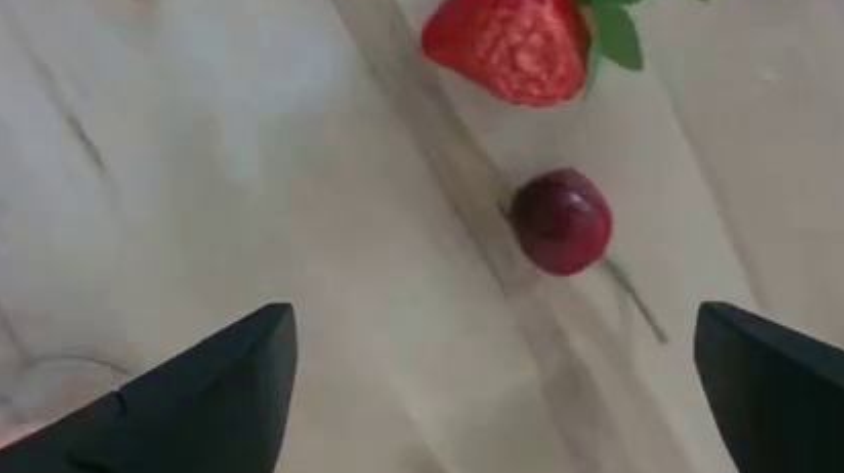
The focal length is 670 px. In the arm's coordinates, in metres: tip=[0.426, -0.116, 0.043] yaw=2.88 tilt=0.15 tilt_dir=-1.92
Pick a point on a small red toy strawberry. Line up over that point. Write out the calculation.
Small red toy strawberry: pixel (521, 19)
Spot straight below the gripper: (494, 253)
Offset right in the image: about 0.002 m
Offset up in the image: about 0.050 m
Image right, in the arm's axes = (cos(yaw), sin(yaw)) = (cos(2.88), sin(2.88)) = (-0.966, 0.259)
Image up, in the arm's axes = (-sin(yaw), cos(yaw)) = (-0.259, -0.966)
Move = offset right * image right + offset up * image up = 0.002 * (-0.966, 0.259) + 0.050 * (-0.259, -0.966) = (-0.015, -0.048) m
Target = tip + move = (0.426, -0.116) + (-0.015, -0.048) = (0.411, -0.164) m
Distance to move = sqrt((-0.015)^2 + (-0.048)^2) = 0.050 m
Lined up already (within 0.02 m)? 0.050 >= 0.02, so no
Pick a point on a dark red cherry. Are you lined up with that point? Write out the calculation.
Dark red cherry: pixel (562, 220)
Spot straight below the gripper: (494, 253)
Offset right in the image: about 0.012 m
Offset up in the image: about 0.012 m
Image right, in the arm's axes = (cos(yaw), sin(yaw)) = (cos(2.88), sin(2.88)) = (-0.966, 0.259)
Image up, in the arm's axes = (-sin(yaw), cos(yaw)) = (-0.259, -0.966)
Move = offset right * image right + offset up * image up = 0.012 * (-0.966, 0.259) + 0.012 * (-0.259, -0.966) = (-0.015, -0.008) m
Target = tip + move = (0.426, -0.116) + (-0.015, -0.008) = (0.411, -0.124) m
Distance to move = sqrt((-0.015)^2 + (-0.008)^2) = 0.017 m
Lined up (within 0.02 m)? 0.017 < 0.02, so yes
